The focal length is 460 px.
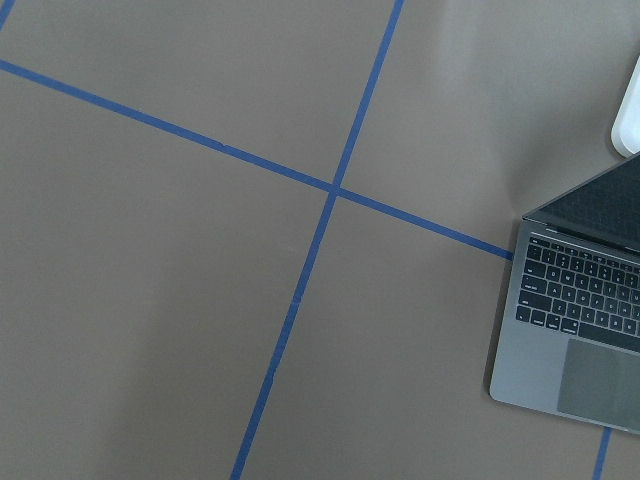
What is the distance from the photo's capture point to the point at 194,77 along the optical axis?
0.521 m

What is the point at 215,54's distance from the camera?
0.528 m

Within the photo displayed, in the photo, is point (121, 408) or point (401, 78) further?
point (401, 78)

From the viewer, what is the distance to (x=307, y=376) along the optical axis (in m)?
0.500

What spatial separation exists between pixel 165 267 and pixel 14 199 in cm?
16.8

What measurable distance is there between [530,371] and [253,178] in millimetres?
385

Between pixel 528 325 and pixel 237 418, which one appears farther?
pixel 528 325

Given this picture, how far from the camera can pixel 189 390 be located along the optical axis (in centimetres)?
48.1

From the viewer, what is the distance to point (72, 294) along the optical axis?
0.475 meters

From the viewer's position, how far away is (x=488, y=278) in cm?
54.5

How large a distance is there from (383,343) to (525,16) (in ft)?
1.491

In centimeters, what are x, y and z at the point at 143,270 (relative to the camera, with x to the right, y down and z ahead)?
(-18.6, 3.0, 48.8)

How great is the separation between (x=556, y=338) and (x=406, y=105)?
0.326 metres

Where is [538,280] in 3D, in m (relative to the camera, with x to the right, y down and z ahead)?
(0.258, 0.046, 0.547)

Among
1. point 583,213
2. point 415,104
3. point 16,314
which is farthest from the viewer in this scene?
point 415,104

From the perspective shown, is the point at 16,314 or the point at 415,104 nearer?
the point at 16,314

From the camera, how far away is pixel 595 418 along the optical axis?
538 millimetres

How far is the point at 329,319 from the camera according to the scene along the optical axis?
511 mm

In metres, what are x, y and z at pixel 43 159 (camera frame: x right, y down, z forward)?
(-0.290, -0.087, 0.486)

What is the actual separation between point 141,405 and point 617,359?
0.542m

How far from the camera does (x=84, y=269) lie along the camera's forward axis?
0.479 metres

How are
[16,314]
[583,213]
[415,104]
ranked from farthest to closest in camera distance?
[415,104] > [583,213] > [16,314]

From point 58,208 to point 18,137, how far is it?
0.087 m
